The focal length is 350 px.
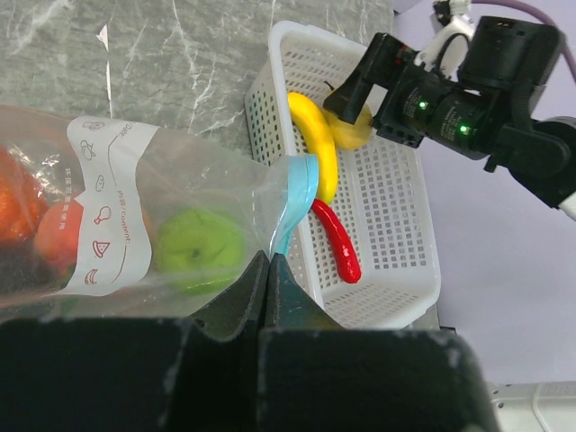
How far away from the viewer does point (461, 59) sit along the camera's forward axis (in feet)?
1.28

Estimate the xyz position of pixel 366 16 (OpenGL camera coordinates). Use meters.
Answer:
(0.156, 0.394, -0.682)

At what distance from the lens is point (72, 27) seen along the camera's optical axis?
31.8 centimetres

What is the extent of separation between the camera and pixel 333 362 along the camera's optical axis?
3.1 centimetres

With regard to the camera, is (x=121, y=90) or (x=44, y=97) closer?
(x=44, y=97)

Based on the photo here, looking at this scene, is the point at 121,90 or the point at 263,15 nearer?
the point at 121,90

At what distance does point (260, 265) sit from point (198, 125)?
0.31 m

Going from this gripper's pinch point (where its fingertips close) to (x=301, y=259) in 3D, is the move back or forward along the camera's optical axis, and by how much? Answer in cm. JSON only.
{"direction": "forward", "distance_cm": 19.1}

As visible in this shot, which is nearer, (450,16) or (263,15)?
(450,16)

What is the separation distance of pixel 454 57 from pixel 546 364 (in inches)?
22.82

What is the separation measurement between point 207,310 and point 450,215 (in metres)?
0.75

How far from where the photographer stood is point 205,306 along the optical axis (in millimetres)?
88

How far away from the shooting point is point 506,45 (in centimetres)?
29.1

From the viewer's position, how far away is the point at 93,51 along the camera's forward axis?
0.33 m

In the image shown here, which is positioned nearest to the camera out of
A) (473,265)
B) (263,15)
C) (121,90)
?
(121,90)

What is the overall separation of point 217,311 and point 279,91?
11.41 inches

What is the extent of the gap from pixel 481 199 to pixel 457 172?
0.240ft

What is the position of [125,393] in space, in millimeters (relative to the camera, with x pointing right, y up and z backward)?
(-14, -15, -30)

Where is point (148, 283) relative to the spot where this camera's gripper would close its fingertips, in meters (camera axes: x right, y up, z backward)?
(-0.096, -0.030, -0.110)

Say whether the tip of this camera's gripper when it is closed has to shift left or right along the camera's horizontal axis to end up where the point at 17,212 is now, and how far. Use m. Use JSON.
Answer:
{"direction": "left", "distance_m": 0.175}

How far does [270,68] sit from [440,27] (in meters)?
0.19

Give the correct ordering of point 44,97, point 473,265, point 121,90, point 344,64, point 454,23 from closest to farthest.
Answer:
1. point 44,97
2. point 121,90
3. point 454,23
4. point 344,64
5. point 473,265

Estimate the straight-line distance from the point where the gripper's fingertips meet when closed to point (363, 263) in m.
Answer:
0.42

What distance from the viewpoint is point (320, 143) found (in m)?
0.47

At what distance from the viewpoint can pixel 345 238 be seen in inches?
18.97

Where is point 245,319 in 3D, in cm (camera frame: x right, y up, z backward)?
(-0.9, -2.3, -7.8)

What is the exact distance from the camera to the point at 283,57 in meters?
0.40
